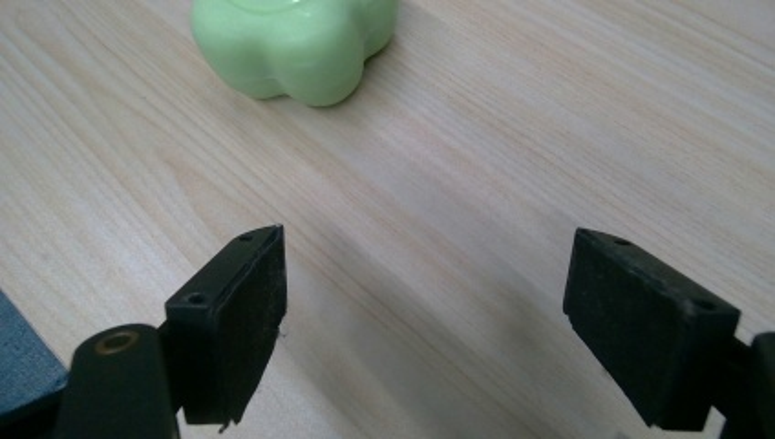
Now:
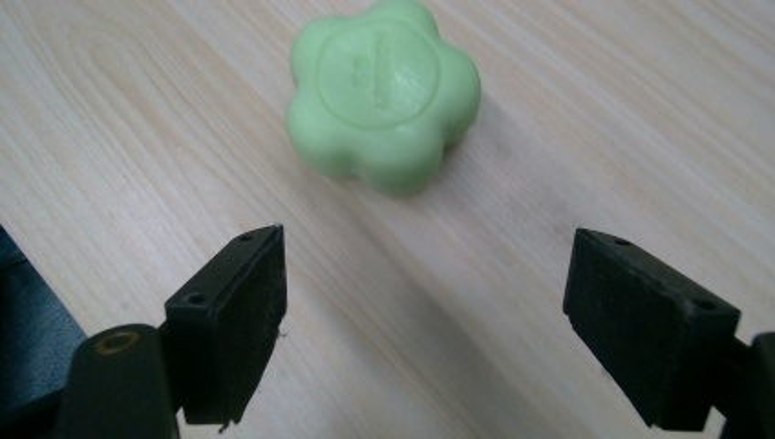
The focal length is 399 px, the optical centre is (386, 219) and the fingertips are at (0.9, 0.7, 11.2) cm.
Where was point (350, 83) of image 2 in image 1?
out of view
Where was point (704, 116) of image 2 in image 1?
out of view
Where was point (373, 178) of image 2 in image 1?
[286, 71]
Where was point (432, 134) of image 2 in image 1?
[337, 12]
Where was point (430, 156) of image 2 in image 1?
[340, 35]
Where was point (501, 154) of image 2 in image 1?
[436, 57]
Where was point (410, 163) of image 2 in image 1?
[317, 42]
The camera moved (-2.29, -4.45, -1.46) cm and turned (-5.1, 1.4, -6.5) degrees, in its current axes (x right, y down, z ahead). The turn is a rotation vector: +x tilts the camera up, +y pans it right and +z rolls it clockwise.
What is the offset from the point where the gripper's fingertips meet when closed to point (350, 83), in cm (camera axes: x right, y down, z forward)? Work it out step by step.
Same point in image 1: out of view, so can't triangulate
Estimated depth ≈ 12.2 cm
Right of the camera = (x - centre x) · depth / focal length = (350 - 386) · 12.2 / 399 = -1.1 cm
Down from the camera = (y - centre y) · depth / focal length = (83 - 219) · 12.2 / 399 = -4.2 cm
Offset = (right, down, depth) - fingertips = (-1.1, -4.2, 12.2) - (0.9, 0.7, 11.2) = (-2.0, -4.9, 1.0) cm
Between the fingers? no
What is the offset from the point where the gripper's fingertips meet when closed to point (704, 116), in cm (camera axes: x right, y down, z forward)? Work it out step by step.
Same point in image 1: out of view, so can't triangulate
Estimated depth ≈ 15.7 cm
Right of the camera ≈ 12.7 cm
Down from the camera ≈ -4.1 cm
Offset = (right, down, depth) - fingertips = (12.7, -4.1, 15.7) - (0.9, 0.7, 11.2) = (11.8, -4.8, 4.5) cm
Between the fingers? no
